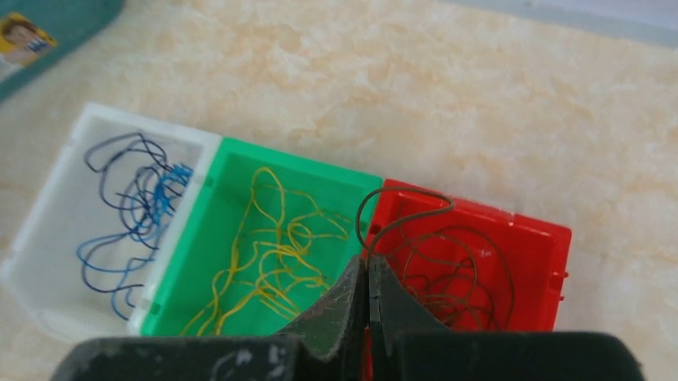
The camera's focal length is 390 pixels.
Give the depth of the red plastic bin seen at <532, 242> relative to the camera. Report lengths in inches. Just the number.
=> 9.6
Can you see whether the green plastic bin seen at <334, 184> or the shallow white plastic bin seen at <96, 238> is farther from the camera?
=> shallow white plastic bin
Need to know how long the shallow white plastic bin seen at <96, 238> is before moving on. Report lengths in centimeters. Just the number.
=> 18.4
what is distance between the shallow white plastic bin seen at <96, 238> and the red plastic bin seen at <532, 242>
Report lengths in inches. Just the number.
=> 13.3
